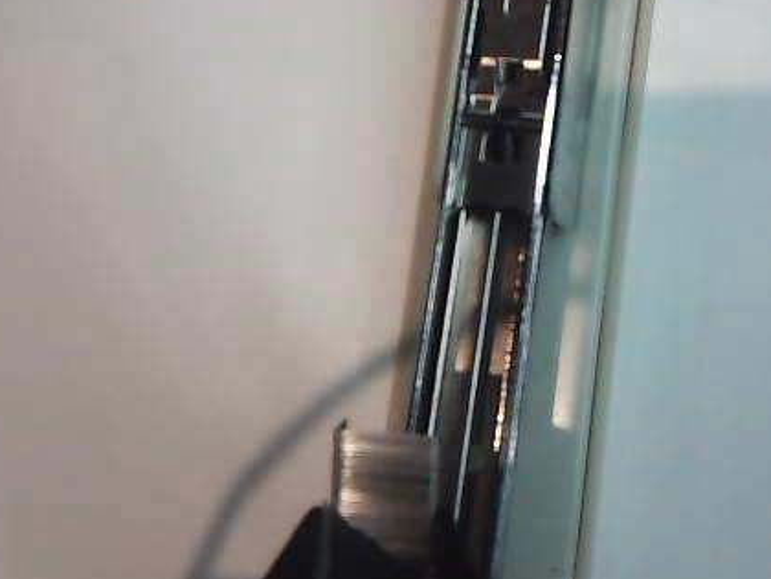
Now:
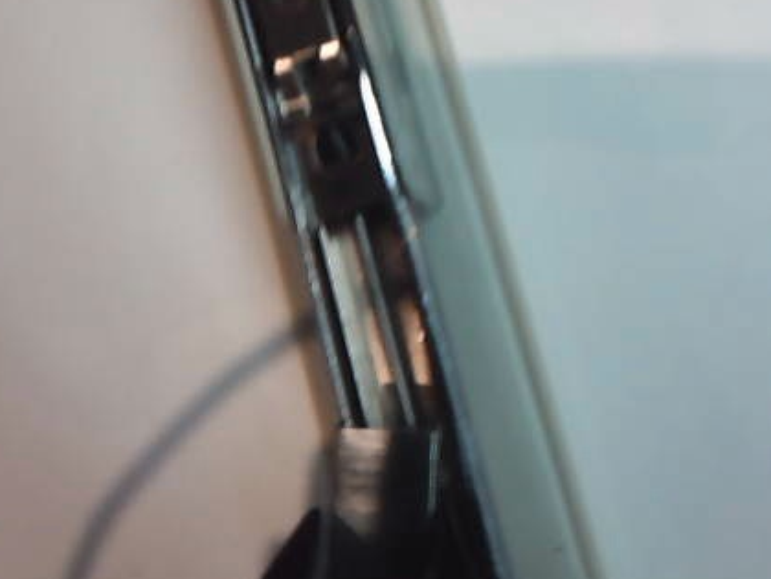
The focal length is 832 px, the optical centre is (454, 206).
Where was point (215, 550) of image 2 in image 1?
hidden
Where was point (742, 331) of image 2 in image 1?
out of view
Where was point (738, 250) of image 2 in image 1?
out of view
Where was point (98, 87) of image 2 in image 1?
[300, 82]
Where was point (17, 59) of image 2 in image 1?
[231, 55]
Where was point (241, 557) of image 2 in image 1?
hidden
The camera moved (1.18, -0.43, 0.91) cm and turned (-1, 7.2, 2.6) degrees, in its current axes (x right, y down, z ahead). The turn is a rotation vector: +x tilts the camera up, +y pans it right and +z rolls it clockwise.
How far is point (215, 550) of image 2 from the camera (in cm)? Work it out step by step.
Same point in image 1: hidden, so can't triangulate
Depth: about 14.1 cm
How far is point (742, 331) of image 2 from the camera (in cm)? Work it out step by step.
Same point in image 1: out of view, so can't triangulate
Depth: about 13.4 cm
